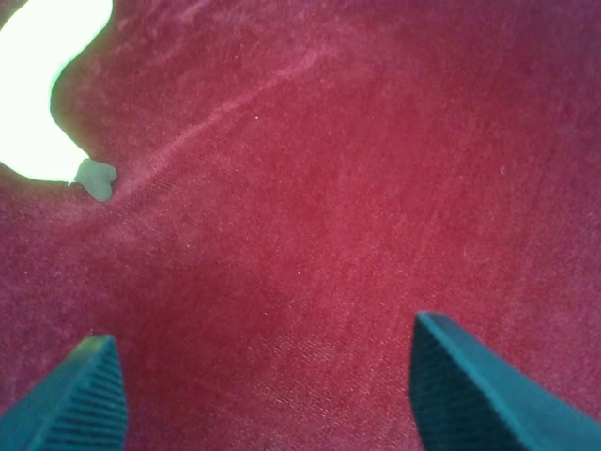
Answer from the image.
How far would I have to move to get from the spot at pixel 561,295 to the spot at pixel 316,299 in a straight line in centimeters?
Answer:
14.8cm
From where this photo was taken, how far away is the spot at pixel 316,299 in centimeters?
Answer:
35.7cm
Say the depth of the spot at pixel 168,116. Measure in centimeters.
Answer:
41.8cm
Tell me the distance between the camera and the spot at pixel 493,259. Measure in centimeters.
Answer:
36.3cm
What distance is the spot at pixel 161,221 from the camera at in centimeters?
Answer:
38.3cm
Checking: how far is the spot at pixel 333,345 from my camera right now in centimeters?
Answer:
34.5cm
How far is the spot at pixel 333,345 from the spot at pixel 92,287 in centimeters?
Answer:
15.6cm
